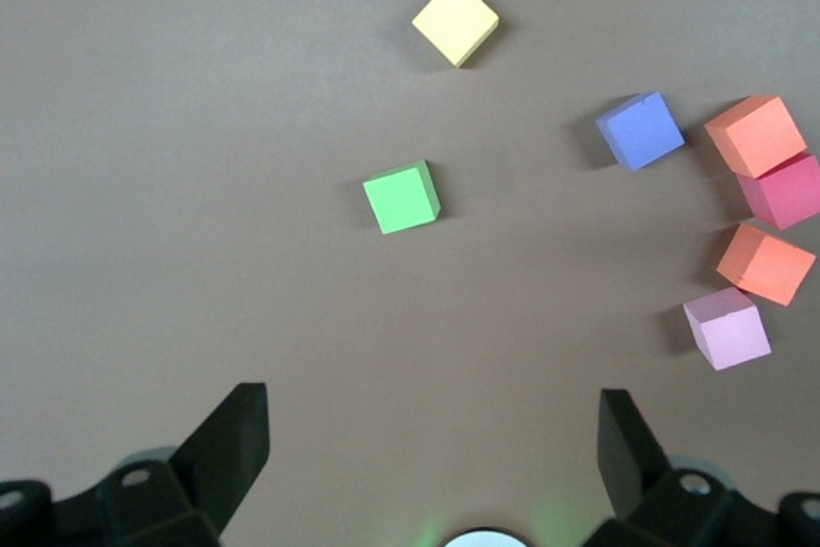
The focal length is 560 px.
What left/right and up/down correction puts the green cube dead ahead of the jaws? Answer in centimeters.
left: 6.1; up: 3.8
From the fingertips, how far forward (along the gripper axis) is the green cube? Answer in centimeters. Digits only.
43.1
